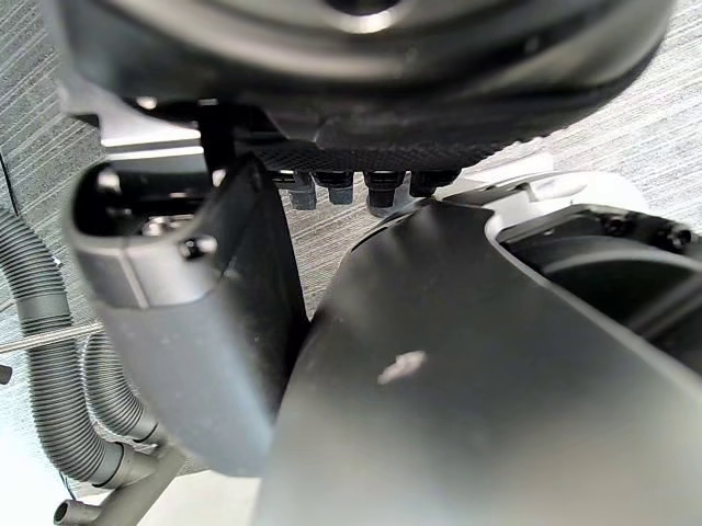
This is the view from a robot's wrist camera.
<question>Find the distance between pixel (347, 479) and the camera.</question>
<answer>5.1 centimeters</answer>
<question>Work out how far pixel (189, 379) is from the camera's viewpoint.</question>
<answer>6.0 centimeters</answer>
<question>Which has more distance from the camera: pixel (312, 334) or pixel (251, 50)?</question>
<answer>pixel (312, 334)</answer>
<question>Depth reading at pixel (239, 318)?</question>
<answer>6.1 centimeters</answer>
